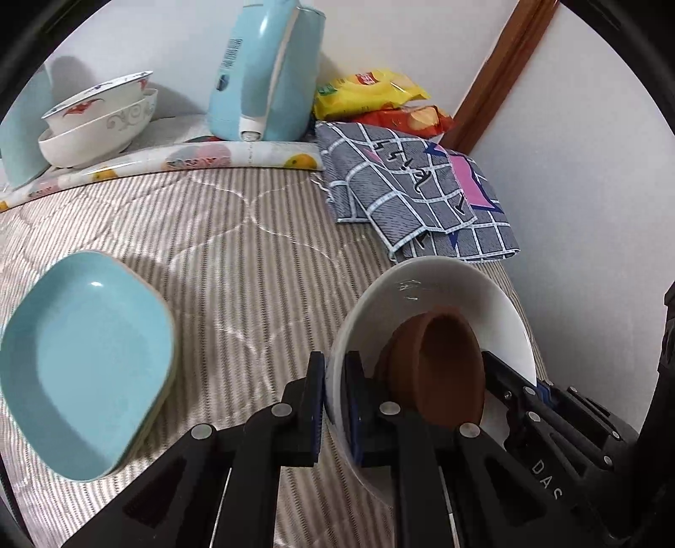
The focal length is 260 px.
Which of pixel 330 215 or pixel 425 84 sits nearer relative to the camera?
pixel 330 215

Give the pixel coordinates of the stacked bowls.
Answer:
(96, 122)

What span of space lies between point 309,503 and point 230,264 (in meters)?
0.191

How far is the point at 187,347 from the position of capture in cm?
15.9

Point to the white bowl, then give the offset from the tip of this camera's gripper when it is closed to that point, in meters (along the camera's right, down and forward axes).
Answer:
[425,291], offset (0.050, -0.036, 0.001)

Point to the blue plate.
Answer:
(85,358)

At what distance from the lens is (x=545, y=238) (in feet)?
1.144

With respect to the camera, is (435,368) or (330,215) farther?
(330,215)

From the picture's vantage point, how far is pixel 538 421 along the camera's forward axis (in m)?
0.074

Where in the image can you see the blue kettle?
(269,71)

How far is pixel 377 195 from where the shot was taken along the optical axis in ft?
0.719

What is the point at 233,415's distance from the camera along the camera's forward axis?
147mm

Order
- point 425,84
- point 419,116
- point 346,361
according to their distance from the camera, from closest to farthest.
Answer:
1. point 346,361
2. point 419,116
3. point 425,84

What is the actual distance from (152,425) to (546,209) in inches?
23.64

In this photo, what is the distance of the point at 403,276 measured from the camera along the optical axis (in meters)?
0.117

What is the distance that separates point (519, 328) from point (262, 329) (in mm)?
172

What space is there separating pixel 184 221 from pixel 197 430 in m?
0.207

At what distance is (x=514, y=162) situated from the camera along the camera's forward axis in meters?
0.375

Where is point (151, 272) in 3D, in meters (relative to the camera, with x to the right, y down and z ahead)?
(-0.149, -0.016, 0.175)

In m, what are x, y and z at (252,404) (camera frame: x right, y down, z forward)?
(-0.053, 0.074, 0.155)

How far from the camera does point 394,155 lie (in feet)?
0.893
